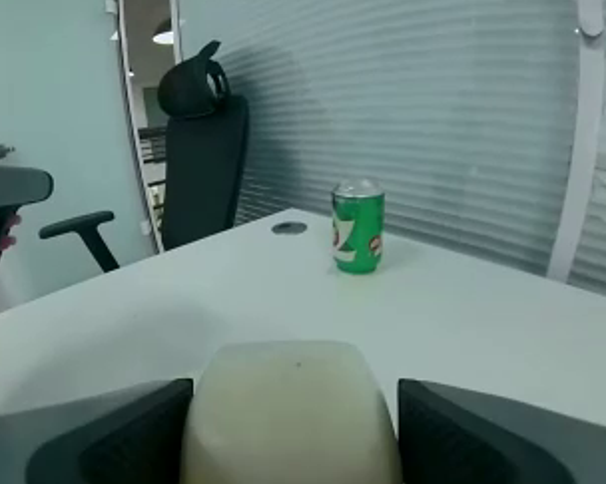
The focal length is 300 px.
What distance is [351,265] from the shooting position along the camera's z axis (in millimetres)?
378

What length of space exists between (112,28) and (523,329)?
2179 mm

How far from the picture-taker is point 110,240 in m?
1.719

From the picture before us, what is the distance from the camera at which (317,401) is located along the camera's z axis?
72mm

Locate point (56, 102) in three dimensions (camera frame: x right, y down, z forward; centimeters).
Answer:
(-135.3, -76.6, 128.6)

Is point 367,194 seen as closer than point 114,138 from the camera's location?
Yes

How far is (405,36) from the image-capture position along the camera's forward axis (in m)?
0.422

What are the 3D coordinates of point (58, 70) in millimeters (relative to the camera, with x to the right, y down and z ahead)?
(-1338, -939, 1238)

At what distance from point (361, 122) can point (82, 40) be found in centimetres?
177.9

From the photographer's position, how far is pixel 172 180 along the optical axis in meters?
0.861

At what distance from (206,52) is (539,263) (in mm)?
773

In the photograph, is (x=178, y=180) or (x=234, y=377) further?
(x=178, y=180)

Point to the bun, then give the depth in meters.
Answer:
(286, 457), 0.061 meters

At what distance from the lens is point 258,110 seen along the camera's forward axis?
0.737 m

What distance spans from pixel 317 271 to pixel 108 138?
5.788ft

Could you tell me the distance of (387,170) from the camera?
1.761ft

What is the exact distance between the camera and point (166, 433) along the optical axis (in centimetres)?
6.9
